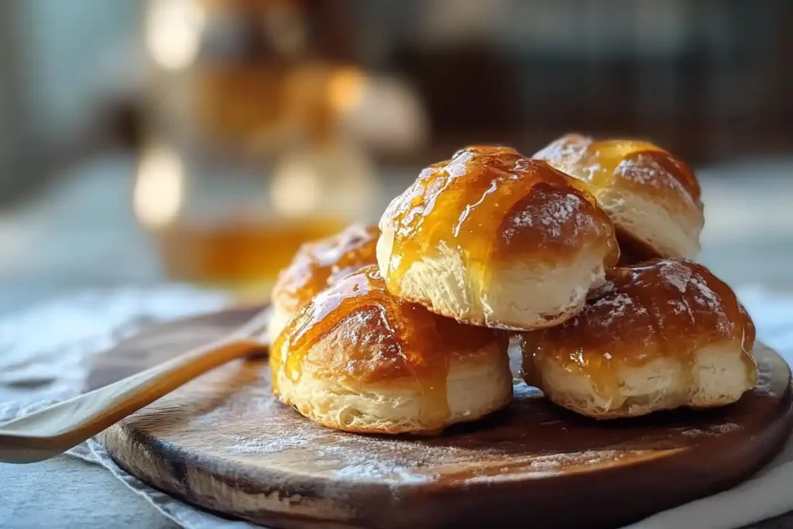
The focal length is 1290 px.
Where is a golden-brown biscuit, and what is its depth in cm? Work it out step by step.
Position in the image: (496, 242)
Edge pixels: (382, 232), (618, 249)
Apparent size = sqrt((618 - 382)**2 + (249 - 232)**2) = 237 px
True size ~ 6.8 cm
Depth = focal length * true size / apparent size = 1290 * 6.8 / 237 = 37.0 cm
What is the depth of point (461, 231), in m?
0.368
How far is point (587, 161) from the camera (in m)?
0.418
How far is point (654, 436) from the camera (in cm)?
36.5
